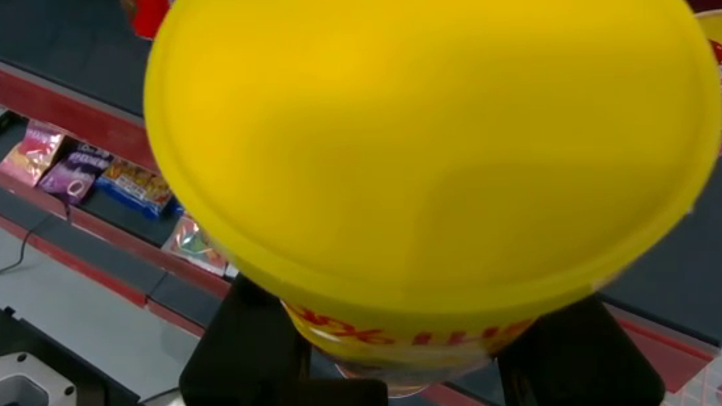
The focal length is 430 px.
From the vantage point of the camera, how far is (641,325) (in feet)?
0.855

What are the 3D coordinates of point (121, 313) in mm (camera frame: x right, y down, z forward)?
(-671, 309, 1213)

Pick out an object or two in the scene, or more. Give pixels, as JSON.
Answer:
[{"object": "spare can", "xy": [428, 141]}]

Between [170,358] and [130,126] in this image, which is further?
[170,358]

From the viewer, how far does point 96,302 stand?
123.5 cm

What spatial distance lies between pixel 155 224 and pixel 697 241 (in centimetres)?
77.6

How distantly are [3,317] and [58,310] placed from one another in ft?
3.239

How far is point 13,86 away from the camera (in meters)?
0.409

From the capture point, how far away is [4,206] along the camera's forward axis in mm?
1311

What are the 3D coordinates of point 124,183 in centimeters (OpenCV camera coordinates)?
(-44.5, -3.7, 80.8)

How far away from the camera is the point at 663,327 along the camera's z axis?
257 mm

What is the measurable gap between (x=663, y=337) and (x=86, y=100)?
1.540ft

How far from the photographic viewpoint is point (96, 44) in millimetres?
424

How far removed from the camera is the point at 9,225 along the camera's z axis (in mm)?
1296

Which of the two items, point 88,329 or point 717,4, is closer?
point 717,4

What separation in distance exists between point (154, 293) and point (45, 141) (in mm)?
464

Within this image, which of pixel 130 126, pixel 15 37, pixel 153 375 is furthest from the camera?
pixel 153 375

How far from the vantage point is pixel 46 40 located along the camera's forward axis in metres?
0.432
